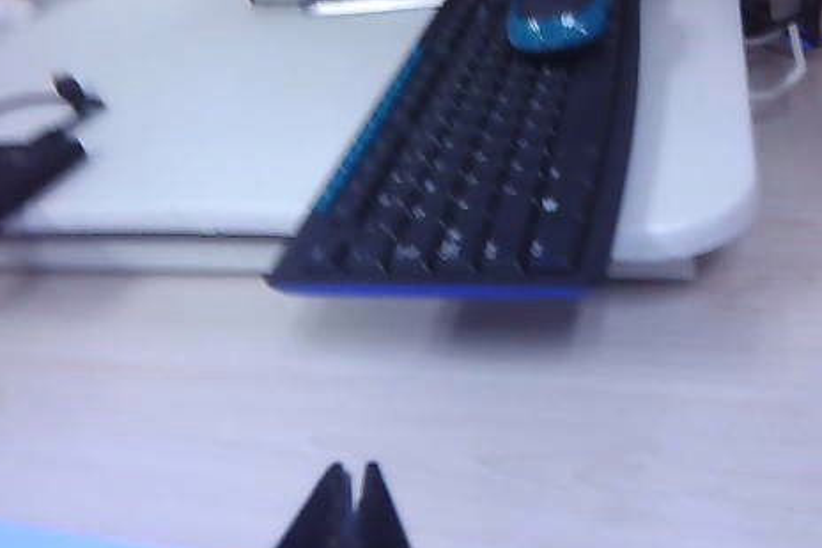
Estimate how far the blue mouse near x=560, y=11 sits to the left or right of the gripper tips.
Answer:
right by 6.9 cm
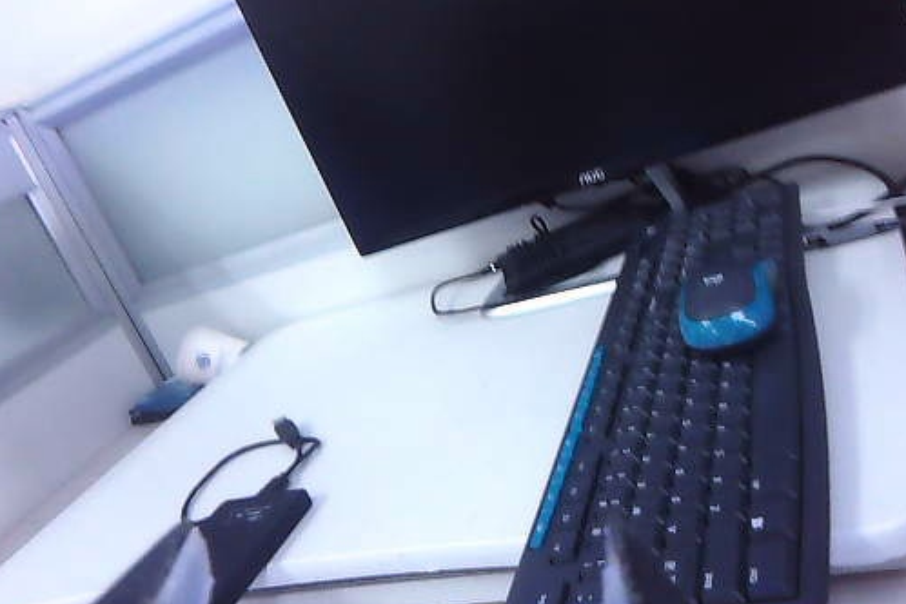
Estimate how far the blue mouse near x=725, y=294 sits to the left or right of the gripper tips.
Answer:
right by 14.0 cm
